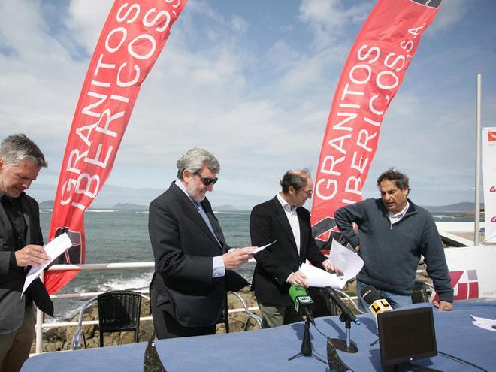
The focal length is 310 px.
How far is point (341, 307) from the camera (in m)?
1.484
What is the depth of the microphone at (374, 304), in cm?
164.5
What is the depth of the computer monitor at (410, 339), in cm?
141.9
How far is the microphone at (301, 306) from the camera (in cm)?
151.7
